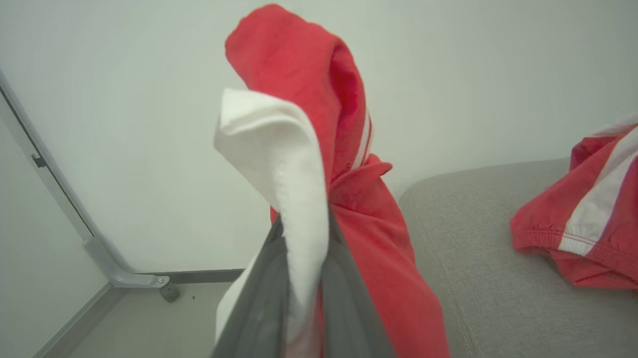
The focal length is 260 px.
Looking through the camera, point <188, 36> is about 49 cm away.
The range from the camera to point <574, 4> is 39 cm.
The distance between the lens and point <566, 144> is 49 cm.
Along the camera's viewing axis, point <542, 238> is 23 cm out.
